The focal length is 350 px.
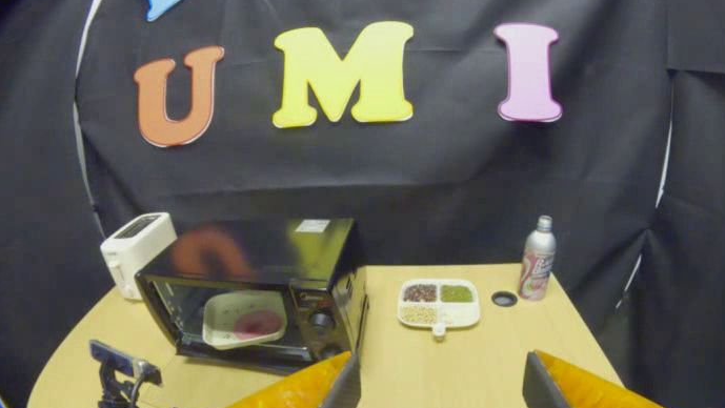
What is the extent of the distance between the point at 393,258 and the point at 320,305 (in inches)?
19.02

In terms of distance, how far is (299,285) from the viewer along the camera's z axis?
0.409m

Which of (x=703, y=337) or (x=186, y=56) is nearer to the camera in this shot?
(x=703, y=337)

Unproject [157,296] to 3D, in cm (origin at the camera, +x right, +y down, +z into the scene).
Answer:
(-34.8, 15.5, 45.4)

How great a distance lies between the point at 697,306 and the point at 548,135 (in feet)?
2.173

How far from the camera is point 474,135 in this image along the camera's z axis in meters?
0.758

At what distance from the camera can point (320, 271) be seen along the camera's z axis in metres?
0.437

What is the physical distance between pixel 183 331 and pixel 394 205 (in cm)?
58.5

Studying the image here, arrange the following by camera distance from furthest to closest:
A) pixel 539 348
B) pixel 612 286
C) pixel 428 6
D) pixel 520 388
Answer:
pixel 612 286, pixel 428 6, pixel 539 348, pixel 520 388

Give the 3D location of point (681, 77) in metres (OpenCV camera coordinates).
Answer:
(0.827, -0.439, 0.533)

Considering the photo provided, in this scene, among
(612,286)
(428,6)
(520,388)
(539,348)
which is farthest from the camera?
(612,286)

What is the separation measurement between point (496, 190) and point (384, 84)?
0.407 meters

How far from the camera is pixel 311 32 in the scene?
29.35 inches

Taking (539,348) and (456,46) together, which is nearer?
(539,348)

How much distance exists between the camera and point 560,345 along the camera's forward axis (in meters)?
0.457

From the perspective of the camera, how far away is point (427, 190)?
2.668 ft

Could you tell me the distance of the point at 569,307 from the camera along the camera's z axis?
1.823ft

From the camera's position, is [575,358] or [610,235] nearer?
[575,358]

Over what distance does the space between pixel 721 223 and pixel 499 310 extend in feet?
2.020

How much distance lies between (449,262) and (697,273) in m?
0.693

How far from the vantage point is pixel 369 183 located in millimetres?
828

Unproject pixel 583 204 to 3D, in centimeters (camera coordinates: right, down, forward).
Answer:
(58.9, -0.8, 76.1)

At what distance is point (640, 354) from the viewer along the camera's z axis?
661mm
